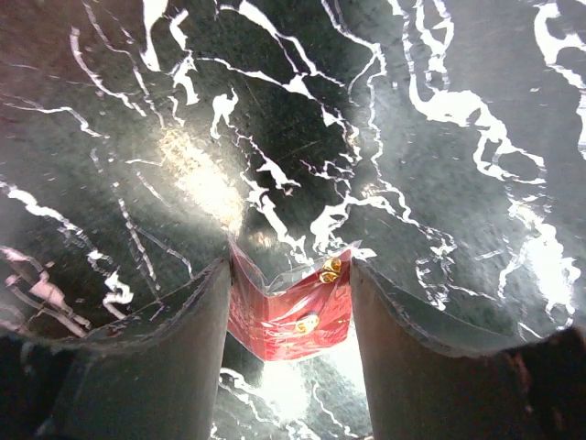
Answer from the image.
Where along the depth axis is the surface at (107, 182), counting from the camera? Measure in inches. 7.0 in.
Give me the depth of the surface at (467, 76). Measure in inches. 6.1 in.
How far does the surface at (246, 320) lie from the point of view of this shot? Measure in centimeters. 16.0 cm.
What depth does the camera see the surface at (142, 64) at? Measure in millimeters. 150 mm.
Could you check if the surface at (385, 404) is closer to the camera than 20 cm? Yes.
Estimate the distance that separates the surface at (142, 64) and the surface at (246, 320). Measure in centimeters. 11.8 cm.
